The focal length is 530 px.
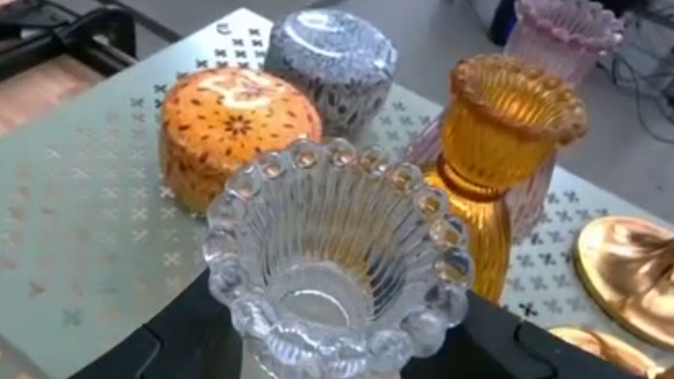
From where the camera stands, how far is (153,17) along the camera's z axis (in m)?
2.276

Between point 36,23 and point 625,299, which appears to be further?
point 36,23

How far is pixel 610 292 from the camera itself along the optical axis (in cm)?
23.1

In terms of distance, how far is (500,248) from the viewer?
187mm

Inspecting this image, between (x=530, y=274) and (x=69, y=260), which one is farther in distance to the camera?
(x=530, y=274)

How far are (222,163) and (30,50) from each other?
0.388 metres

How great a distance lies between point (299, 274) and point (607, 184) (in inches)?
90.44

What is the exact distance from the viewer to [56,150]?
0.213 metres

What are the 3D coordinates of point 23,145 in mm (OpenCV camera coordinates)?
(-131, -19, 210)

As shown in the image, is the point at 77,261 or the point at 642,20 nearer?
the point at 77,261

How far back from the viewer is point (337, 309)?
0.097 meters

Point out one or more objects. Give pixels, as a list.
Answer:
- clear holder [330,266]

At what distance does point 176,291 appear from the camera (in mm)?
182

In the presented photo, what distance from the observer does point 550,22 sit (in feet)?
0.654

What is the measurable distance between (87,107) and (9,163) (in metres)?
0.048

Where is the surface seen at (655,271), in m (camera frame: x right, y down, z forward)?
(0.129, 0.034, 0.233)

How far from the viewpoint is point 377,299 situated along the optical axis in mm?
93
